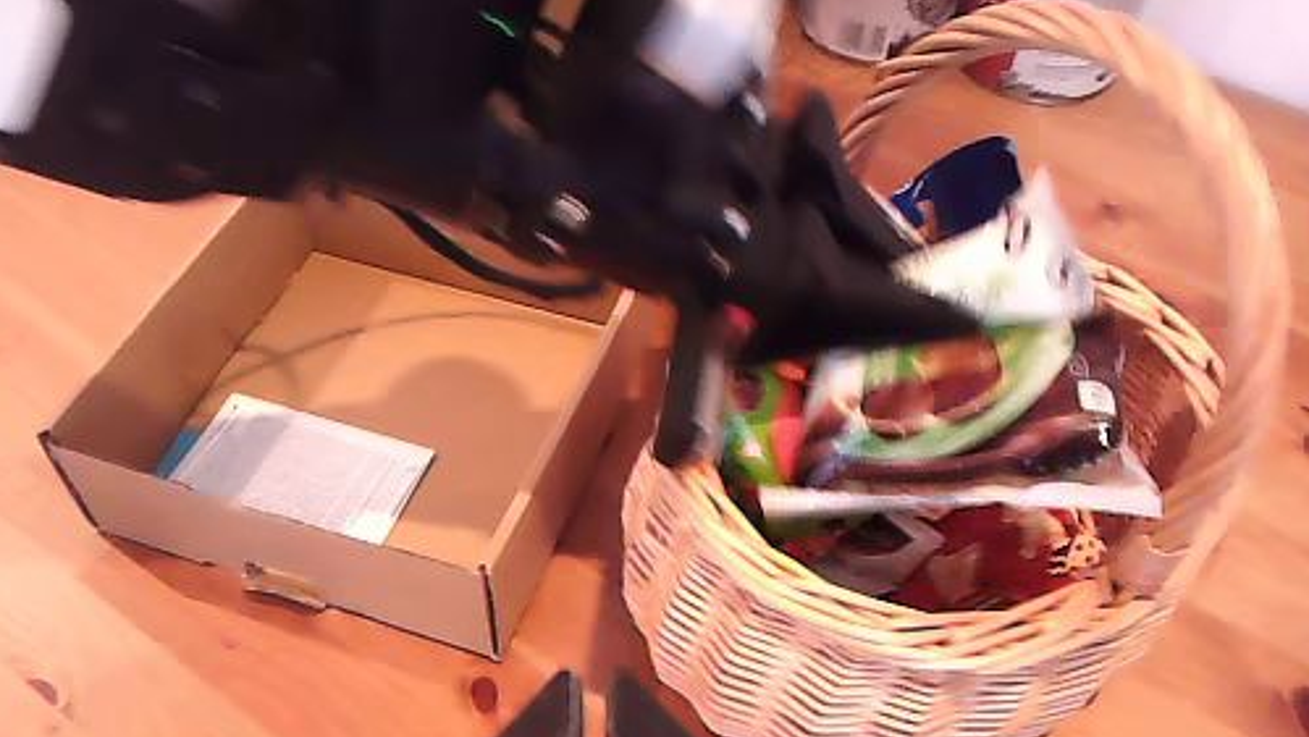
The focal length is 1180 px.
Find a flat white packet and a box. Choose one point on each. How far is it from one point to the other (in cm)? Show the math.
Flat white packet: pixel (297, 468), depth ≈ 54.7 cm
Box: pixel (163, 350), depth ≈ 53.6 cm
Difference in the image plane ≈ 7.8 cm
Depth difference = 54.7 - 53.6 = 1.1 cm
Total distance = sqrt(difference in the image plane^2 + depth difference^2) = sqrt(7.8^2 + 1.1^2) = 7.9 cm
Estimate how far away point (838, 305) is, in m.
0.336
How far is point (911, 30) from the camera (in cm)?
71.7
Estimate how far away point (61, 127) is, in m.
0.285
